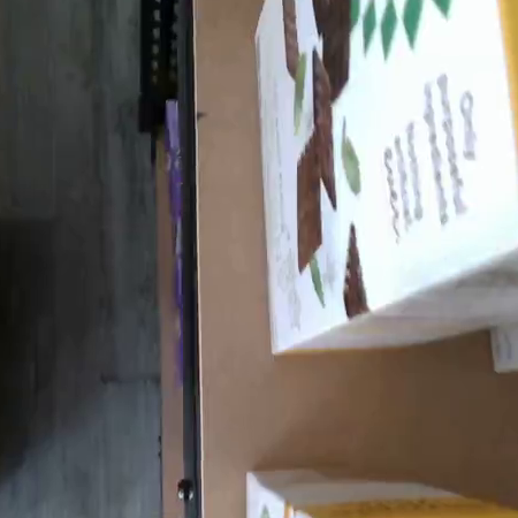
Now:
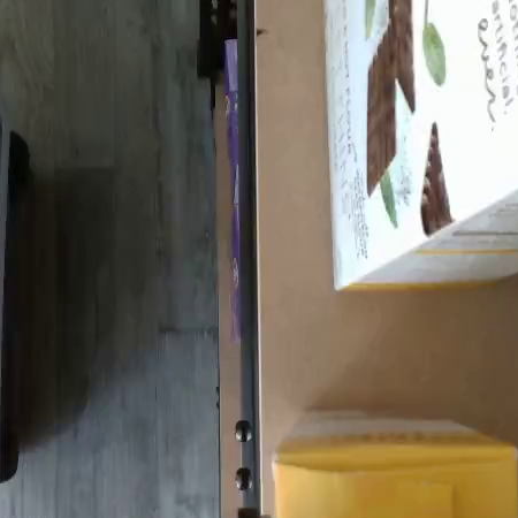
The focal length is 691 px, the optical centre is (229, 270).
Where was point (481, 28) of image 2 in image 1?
[387, 156]
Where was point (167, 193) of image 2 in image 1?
[109, 243]
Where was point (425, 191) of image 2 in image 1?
[346, 280]
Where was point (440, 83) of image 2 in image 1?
[356, 192]
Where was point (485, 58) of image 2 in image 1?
[390, 181]
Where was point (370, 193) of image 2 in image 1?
[301, 272]
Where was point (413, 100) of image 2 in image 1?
[335, 200]
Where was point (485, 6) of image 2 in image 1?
[389, 138]
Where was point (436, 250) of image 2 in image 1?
[359, 327]
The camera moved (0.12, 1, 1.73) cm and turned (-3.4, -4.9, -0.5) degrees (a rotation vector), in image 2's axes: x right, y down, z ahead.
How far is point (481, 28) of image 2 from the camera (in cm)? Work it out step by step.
In image 1: (387, 156)
Lens distortion: small
Corrected for the turn = (387, 156) rotated by (3.4, 4.9, 0.5) degrees = (454, 112)
Parallax in y = 112 - 28 = 84 px
Pixels from centre = 112 - 270 = -158 px
Depth = (focal length × move down - pixels from centre × move ahead) / parallax = (691 × 1 - (-158) × 1.73) / 84 = (691 - (-273.34)) / 84 = 964.34 / 84 = 11.5 cm
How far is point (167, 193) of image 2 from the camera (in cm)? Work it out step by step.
In image 1: (109, 243)
Lens distortion: small
Corrected for the turn = (109, 243) rotated by (3.4, 4.9, 0.5) degrees = (169, 202)
Parallax in y = 202 - 193 = 9 px, too small to triangulate
Depth ≈ 100.7 cm
